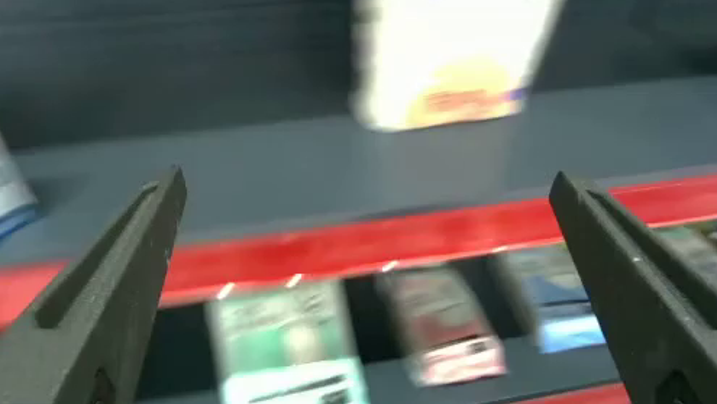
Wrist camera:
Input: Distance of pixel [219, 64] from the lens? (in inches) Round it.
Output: Approx. 22 inches.
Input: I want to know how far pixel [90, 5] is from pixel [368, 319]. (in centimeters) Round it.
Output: Approx. 58 centimeters.
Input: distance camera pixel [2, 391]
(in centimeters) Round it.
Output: Approx. 6 centimeters.
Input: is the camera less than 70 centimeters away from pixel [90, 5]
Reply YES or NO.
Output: YES.
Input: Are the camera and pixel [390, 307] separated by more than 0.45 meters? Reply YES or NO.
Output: YES.
